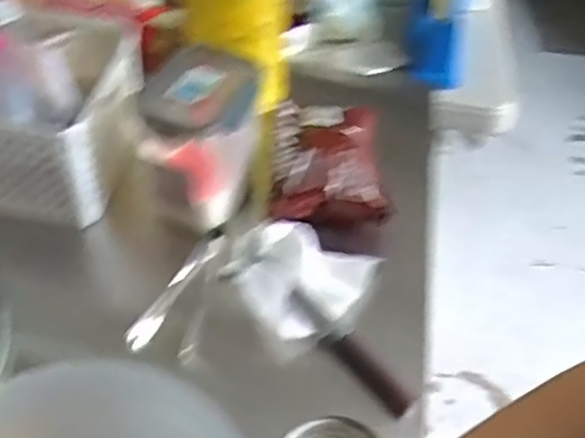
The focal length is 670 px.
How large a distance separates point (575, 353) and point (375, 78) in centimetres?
92.4

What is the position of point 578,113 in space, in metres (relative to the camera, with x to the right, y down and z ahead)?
(0.884, -0.326, 2.037)

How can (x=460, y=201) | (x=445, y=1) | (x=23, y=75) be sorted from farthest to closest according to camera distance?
1. (x=460, y=201)
2. (x=445, y=1)
3. (x=23, y=75)

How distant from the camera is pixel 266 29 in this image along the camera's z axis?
778 millimetres

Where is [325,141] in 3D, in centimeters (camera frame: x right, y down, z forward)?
(3.5, -8.1, 70.6)

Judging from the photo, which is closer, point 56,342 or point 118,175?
point 118,175

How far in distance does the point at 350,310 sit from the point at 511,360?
3.291 feet

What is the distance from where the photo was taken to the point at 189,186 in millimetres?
657

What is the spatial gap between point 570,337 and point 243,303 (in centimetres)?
113.6

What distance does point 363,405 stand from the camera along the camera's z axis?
0.61 metres

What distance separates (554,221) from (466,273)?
0.33 metres

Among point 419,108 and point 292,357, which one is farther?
point 419,108

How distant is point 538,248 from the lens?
1681 millimetres

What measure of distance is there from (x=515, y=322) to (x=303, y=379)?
1.05 meters

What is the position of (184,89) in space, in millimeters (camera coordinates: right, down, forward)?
(-98, -118, 618)

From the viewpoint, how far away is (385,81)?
95.1 centimetres

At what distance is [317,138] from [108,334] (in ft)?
1.09

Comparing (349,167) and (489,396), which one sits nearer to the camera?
(349,167)

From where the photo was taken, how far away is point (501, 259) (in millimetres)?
1647

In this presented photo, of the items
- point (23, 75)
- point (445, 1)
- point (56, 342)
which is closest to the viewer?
point (23, 75)

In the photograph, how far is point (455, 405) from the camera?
1443 mm

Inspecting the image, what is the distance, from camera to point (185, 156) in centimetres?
62.3

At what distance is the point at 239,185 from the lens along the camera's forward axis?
2.261 ft
